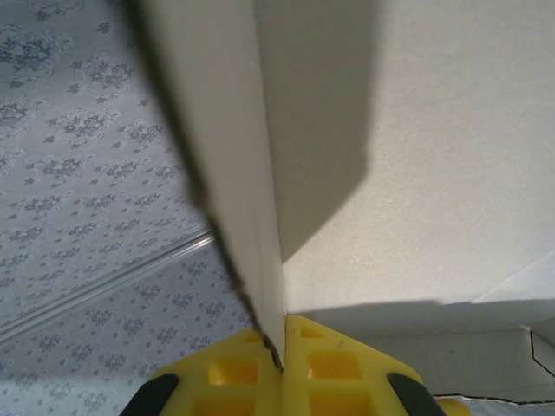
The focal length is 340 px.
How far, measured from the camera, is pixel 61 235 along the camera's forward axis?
0.622 meters

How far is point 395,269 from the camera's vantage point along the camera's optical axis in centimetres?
14.3

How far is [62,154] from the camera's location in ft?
1.541

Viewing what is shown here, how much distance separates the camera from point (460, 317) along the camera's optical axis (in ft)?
0.576

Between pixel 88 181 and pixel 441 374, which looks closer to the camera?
pixel 441 374

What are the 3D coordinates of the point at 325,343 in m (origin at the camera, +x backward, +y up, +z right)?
(-0.075, -0.030, 0.010)

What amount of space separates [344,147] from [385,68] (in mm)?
25

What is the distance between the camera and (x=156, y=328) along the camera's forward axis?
2.706 ft

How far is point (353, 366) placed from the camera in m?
0.069

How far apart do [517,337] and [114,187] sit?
586mm

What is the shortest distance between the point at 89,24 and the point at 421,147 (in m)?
0.382

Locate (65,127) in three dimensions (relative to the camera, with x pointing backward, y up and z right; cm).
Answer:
(-43.7, 10.5, -27.7)

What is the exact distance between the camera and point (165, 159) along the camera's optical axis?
0.585 m

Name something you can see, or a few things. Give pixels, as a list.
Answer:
- upright panel (234, 173)

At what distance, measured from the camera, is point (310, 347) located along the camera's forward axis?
0.240 ft

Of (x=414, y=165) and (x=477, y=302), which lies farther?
(x=477, y=302)

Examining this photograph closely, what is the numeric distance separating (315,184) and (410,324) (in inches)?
4.25

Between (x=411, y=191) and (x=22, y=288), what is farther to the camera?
(x=22, y=288)
